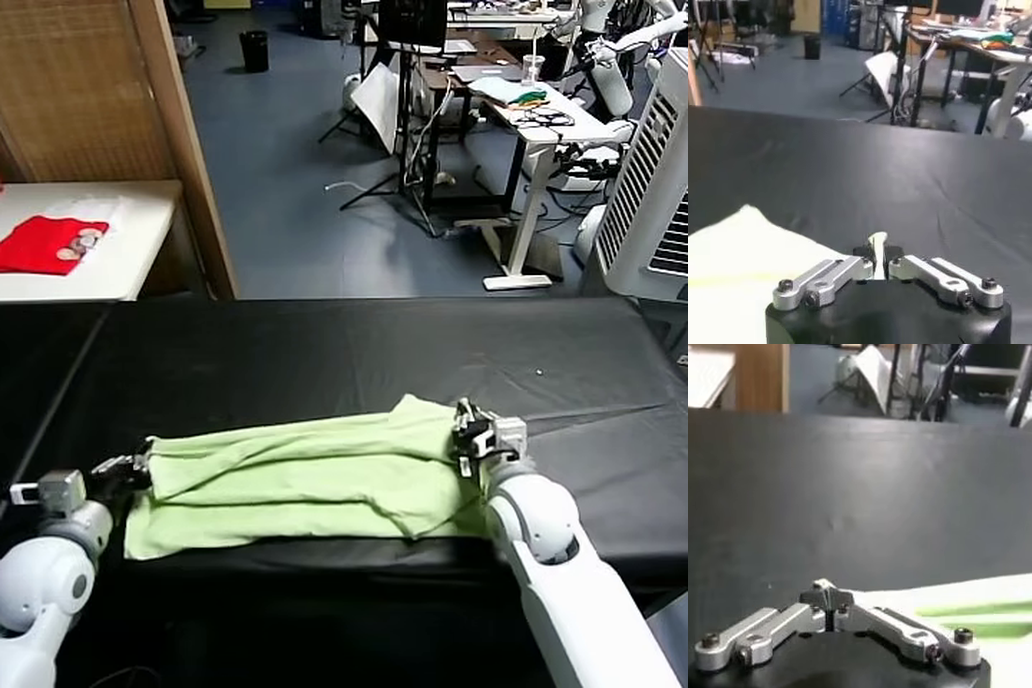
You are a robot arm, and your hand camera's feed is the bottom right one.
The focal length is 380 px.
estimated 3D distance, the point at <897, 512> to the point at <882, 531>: 35 millimeters
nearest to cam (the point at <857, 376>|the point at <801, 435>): the point at <801, 435>
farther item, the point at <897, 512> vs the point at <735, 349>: the point at <735, 349>
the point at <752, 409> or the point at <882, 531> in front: the point at <882, 531>
